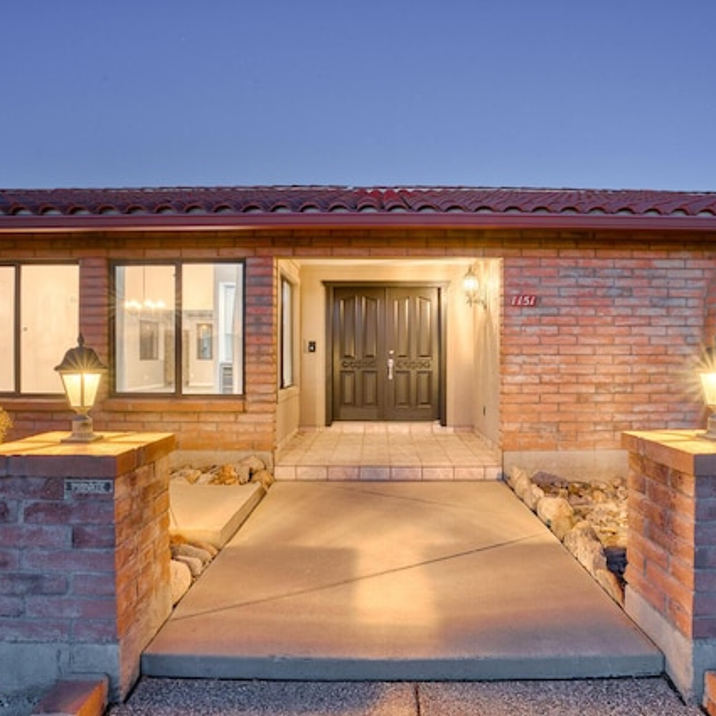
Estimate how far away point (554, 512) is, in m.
4.36
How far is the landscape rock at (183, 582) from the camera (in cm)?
310.4
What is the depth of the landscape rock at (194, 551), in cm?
353.9
